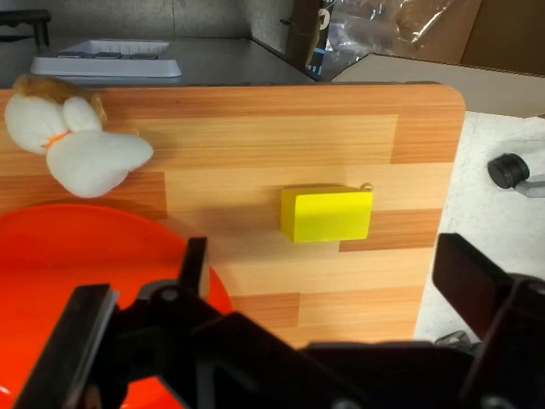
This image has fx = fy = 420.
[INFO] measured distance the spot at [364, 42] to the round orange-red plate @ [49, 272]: 58 cm
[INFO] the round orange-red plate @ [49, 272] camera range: 25 cm
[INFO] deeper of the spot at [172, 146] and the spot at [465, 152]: the spot at [465, 152]
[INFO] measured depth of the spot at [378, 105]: 23 cm
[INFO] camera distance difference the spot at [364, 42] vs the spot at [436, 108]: 42 cm
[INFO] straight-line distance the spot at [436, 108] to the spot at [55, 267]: 24 cm
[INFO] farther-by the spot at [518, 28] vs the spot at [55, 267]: 36 cm
